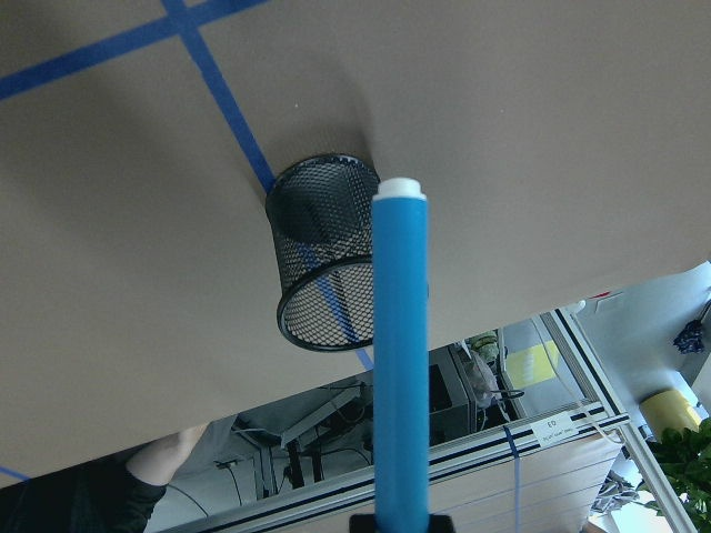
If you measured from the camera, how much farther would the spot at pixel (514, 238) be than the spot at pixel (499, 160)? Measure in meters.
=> 0.075
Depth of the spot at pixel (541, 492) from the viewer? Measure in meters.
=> 1.306
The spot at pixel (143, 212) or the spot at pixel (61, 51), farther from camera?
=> spot at pixel (143, 212)
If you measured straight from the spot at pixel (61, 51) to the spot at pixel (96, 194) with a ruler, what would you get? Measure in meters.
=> 0.092
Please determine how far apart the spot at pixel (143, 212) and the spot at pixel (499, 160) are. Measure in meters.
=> 0.250
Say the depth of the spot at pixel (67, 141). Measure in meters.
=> 0.288
